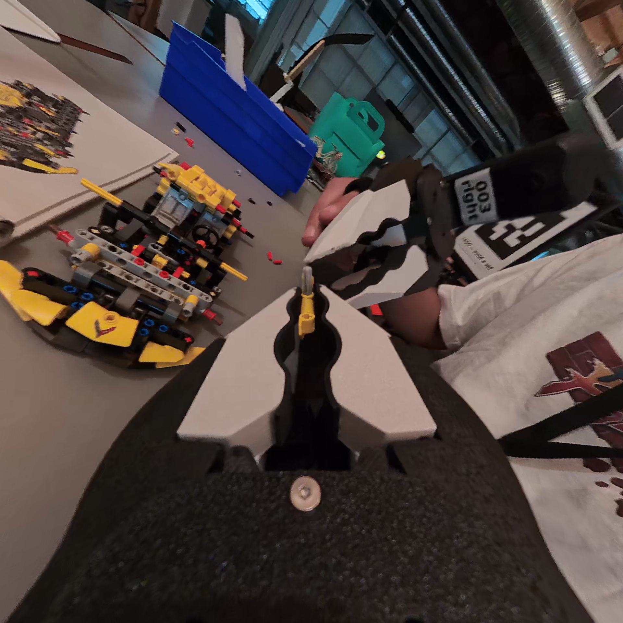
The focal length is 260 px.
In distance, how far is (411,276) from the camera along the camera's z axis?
7.43 inches

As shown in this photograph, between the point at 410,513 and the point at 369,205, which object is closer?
the point at 410,513

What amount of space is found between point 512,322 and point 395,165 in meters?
0.293

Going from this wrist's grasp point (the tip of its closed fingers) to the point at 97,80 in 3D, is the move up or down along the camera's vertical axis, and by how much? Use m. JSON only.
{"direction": "up", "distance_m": 0.291}

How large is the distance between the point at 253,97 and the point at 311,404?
2.281 feet

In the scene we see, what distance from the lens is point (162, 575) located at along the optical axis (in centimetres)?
4.0

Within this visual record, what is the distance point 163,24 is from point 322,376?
5.419m

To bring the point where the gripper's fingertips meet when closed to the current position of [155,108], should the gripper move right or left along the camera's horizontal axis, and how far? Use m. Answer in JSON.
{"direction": "left", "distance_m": 0.247}

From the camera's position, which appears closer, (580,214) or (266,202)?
(266,202)

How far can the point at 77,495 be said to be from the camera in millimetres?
112

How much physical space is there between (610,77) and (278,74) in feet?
11.682

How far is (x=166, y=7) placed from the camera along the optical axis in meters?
3.446

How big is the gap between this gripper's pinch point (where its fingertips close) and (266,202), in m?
0.379

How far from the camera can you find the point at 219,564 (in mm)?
41

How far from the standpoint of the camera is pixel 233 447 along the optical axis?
0.062 metres

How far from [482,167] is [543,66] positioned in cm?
418.4

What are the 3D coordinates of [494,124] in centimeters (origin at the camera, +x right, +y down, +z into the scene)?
(336.5, -343.6, 480.2)

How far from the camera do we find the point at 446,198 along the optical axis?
0.218m

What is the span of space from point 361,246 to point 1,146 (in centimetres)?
27.6

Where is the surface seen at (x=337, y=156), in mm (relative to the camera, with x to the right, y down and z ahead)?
(122, -725, 1223)

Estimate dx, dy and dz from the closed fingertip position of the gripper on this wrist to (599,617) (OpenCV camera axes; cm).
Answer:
(19.4, 22.0, 2.3)

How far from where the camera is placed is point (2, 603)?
0.087 m

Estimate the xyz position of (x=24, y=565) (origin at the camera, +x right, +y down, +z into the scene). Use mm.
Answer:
(-103, 91, 94)

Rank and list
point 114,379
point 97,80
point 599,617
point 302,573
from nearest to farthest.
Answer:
point 302,573 < point 114,379 < point 599,617 < point 97,80

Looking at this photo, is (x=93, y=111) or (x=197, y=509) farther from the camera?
(x=93, y=111)

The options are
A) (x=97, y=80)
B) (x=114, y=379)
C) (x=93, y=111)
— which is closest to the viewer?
(x=114, y=379)

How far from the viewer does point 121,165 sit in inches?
10.50
